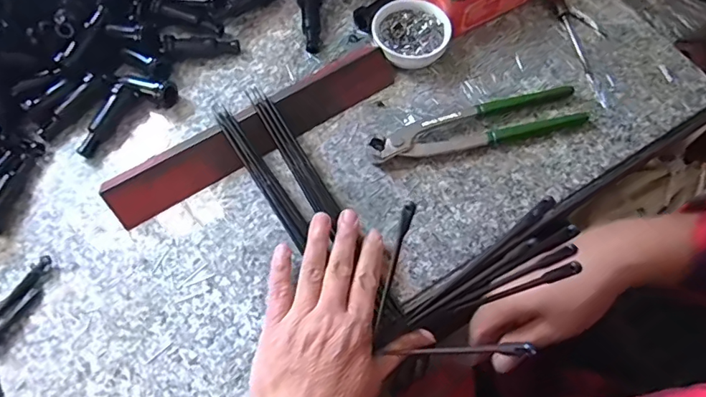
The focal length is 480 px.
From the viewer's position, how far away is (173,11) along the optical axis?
47.4cm

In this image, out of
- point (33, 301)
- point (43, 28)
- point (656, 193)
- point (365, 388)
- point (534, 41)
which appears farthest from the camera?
point (656, 193)

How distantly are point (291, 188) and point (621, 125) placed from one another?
0.306 meters

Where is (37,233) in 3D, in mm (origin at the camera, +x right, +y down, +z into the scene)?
(-247, 27, 401)

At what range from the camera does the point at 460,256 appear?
15.07 inches

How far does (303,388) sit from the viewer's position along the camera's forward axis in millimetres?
319

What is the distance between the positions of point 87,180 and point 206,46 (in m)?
0.158

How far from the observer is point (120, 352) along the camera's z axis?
1.182 feet

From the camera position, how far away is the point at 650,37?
47.3cm

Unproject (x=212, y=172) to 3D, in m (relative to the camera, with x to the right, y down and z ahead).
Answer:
(-0.117, -0.023, 0.416)

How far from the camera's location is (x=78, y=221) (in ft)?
1.329

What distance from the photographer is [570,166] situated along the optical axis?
41.3 centimetres

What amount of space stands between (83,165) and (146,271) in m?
0.118

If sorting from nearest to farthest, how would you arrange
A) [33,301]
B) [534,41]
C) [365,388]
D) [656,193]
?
[365,388] < [33,301] < [534,41] < [656,193]

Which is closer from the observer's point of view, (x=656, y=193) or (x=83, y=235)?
(x=83, y=235)

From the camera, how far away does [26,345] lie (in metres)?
0.366

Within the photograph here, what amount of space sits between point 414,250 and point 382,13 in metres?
0.231

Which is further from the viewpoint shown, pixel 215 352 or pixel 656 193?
pixel 656 193

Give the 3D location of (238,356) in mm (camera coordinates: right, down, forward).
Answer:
(-80, 112, 357)

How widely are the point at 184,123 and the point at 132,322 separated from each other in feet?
0.566

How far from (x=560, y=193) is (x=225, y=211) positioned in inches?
11.07

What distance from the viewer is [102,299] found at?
0.377 meters
